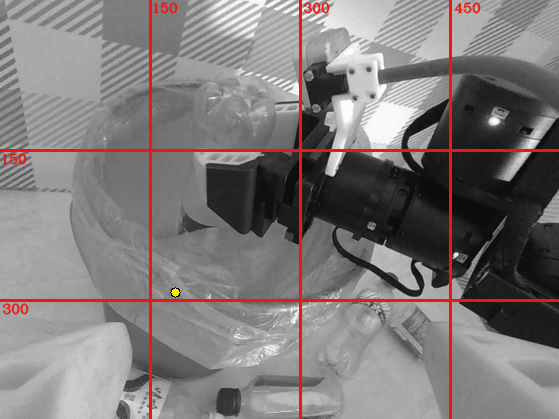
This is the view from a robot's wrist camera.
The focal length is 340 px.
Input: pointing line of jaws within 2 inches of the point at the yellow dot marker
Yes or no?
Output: No.
